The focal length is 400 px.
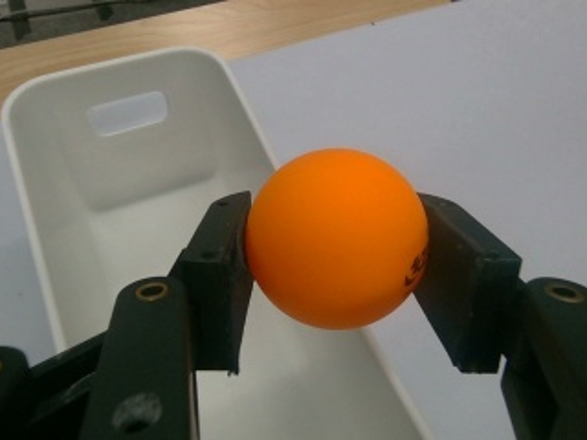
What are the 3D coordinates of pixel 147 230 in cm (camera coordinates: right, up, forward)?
(-9.3, -0.6, 25.2)

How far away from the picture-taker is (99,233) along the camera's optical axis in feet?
0.809

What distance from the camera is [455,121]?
1.066 ft

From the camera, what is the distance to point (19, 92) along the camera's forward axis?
0.173 m

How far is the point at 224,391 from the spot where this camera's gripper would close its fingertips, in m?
0.146

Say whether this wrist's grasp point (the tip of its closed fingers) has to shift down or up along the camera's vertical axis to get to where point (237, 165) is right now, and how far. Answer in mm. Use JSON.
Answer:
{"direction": "up", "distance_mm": 33}

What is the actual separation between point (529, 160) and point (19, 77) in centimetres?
41.5

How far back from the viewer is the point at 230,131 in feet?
0.706

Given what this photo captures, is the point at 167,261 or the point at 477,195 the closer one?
the point at 167,261

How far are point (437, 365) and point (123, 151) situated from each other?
0.723 feet

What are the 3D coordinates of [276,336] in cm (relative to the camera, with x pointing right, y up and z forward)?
(-1.0, -6.7, 23.0)

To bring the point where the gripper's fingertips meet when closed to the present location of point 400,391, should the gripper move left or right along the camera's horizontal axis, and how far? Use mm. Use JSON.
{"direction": "right", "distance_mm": 27}

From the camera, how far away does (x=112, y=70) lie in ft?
0.621

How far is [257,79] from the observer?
32.9cm

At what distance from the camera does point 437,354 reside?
0.771 feet

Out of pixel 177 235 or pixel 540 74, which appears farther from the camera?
pixel 540 74

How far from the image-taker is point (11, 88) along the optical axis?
12.33 inches

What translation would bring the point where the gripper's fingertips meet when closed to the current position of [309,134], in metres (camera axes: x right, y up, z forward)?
(0.003, 0.068, 0.195)

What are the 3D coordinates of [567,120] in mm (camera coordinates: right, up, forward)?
(233, 85, 337)

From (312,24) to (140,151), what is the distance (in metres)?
0.250

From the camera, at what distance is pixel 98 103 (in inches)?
7.83

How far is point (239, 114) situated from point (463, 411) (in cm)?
20.1

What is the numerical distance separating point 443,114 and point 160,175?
22.8cm

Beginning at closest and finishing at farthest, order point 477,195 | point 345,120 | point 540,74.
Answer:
point 477,195 < point 345,120 < point 540,74

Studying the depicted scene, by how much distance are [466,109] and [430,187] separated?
0.305ft

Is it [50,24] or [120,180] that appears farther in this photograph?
[50,24]

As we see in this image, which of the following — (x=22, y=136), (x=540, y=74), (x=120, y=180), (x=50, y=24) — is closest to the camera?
(x=22, y=136)
